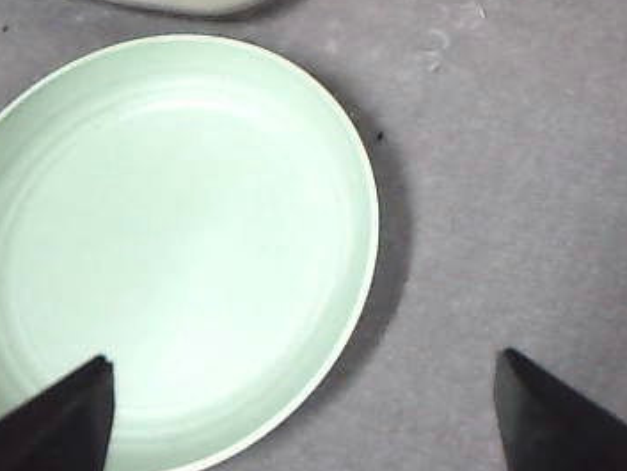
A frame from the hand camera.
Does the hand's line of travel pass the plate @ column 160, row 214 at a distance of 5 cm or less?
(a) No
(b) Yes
(a) No
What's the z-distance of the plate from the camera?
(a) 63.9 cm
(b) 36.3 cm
(b) 36.3 cm
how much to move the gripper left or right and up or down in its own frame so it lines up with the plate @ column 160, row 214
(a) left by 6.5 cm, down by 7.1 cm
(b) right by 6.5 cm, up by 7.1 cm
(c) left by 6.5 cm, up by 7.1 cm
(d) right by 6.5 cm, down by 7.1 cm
(a) left by 6.5 cm, down by 7.1 cm
